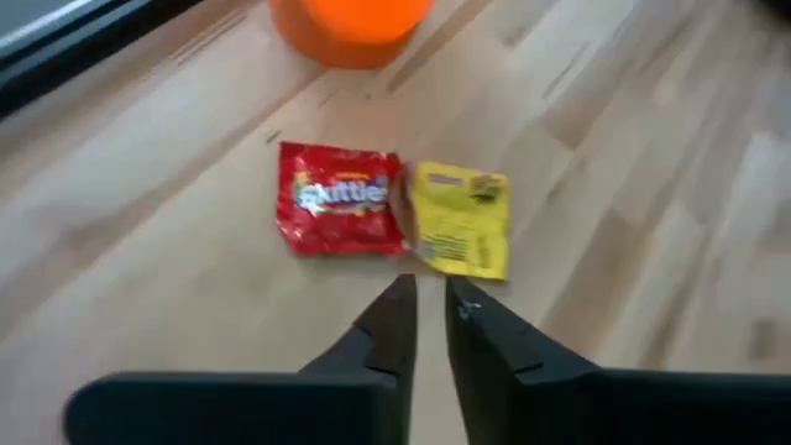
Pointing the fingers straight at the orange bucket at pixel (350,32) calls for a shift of 4.1cm to the left and 8.4cm up.
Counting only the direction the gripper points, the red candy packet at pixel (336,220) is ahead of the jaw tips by 12.8cm.
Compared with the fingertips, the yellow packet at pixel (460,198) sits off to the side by 3.0cm to the right.
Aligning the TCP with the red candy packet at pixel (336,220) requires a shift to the left.
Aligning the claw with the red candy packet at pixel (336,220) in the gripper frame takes 4.7cm to the left and 2.3cm down.
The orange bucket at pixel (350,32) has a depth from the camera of 25.0cm.
